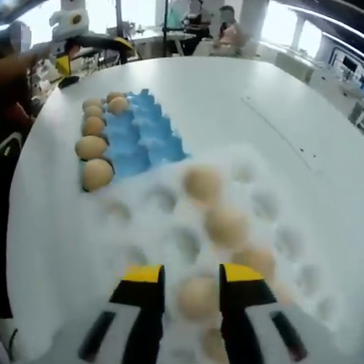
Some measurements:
which one is more distant the blue egg tray at x=147, y=127 or the point at x=87, y=227
A) the blue egg tray at x=147, y=127
B) the point at x=87, y=227
A
From this vantage point, how far off is the white tray at x=297, y=229?
A) 55 cm
B) 8 cm
C) 29 cm
D) 16 cm
D
72 cm — is the point at x=254, y=127 closer than that to the camera?
A) No
B) Yes
B
Where along the depth axis is the point at x=91, y=227, counting from the camera?
A) 15 cm
B) 33 cm
A
Checking: how far is the white tray at x=297, y=229 from the point at x=87, y=227?
A) 23 cm
B) 39 cm
A
Please tell me the depth of the point at x=89, y=190 as seen from the camera.
A) 17 cm
B) 36 cm
C) 8 cm
A
what is distance of the point at x=109, y=102 to the camera
A) 39 cm
B) 28 cm
B
how far the point at x=89, y=190 from the blue egg tray at x=147, y=127
A) 13 cm
B) 2 cm
C) 7 cm
D) 4 cm
A
